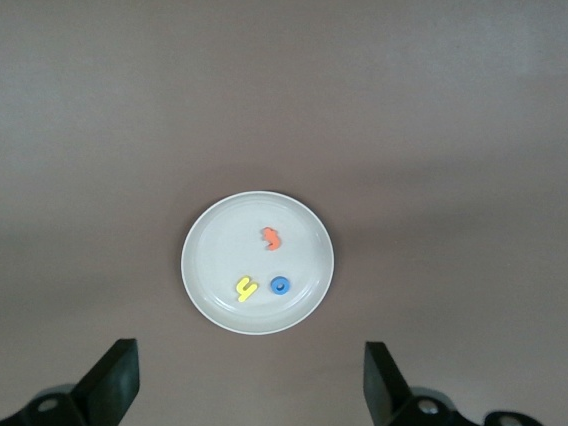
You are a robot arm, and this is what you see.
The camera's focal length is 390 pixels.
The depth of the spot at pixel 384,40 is 47.8 cm.
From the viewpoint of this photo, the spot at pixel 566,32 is 49.8 cm away.
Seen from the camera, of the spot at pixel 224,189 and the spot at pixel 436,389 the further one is the spot at pixel 436,389.
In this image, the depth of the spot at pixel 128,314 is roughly 52.8 cm.
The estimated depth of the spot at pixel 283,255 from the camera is 52.6 cm.
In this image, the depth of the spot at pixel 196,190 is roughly 49.8 cm.
